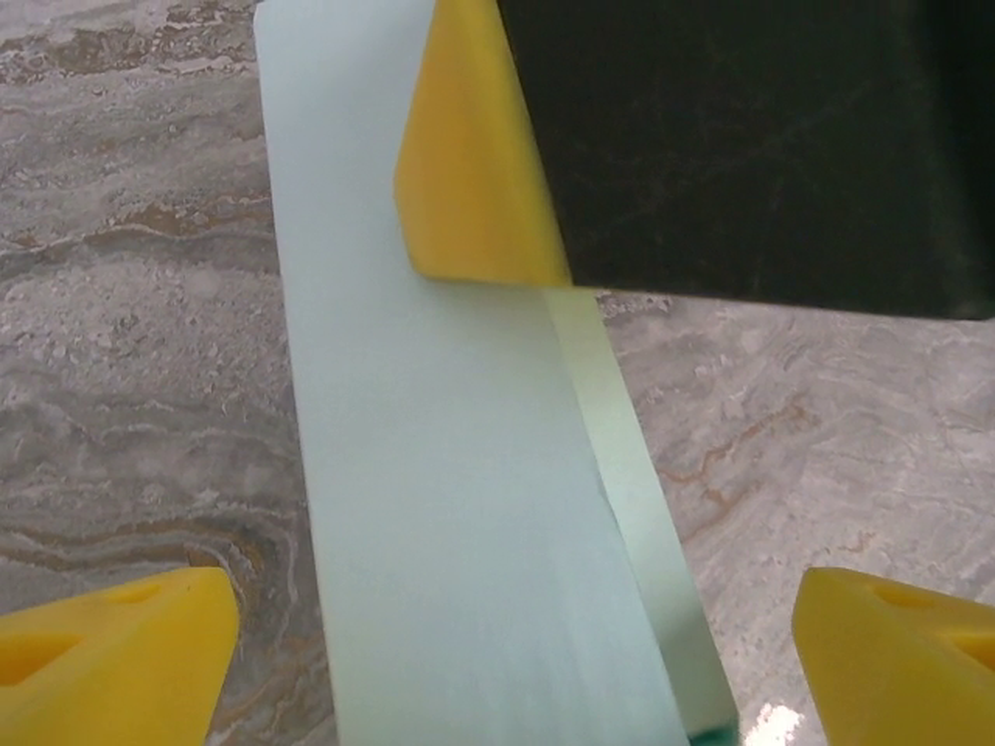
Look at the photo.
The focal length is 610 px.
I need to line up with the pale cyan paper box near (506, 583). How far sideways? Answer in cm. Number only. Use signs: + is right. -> -0.1
